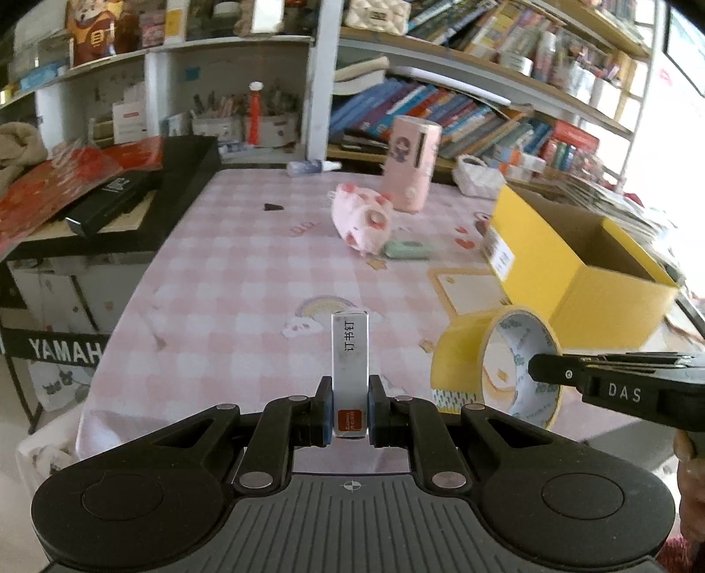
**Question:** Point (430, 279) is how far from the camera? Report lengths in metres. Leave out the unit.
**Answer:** 0.414

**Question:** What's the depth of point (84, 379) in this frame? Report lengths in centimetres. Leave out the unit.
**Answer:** 75.6

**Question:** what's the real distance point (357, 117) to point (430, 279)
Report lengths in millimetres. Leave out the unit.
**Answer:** 506

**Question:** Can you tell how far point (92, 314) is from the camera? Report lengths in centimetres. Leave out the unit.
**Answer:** 91.3

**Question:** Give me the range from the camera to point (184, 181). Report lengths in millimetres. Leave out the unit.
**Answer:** 495

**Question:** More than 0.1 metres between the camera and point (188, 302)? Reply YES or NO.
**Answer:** YES

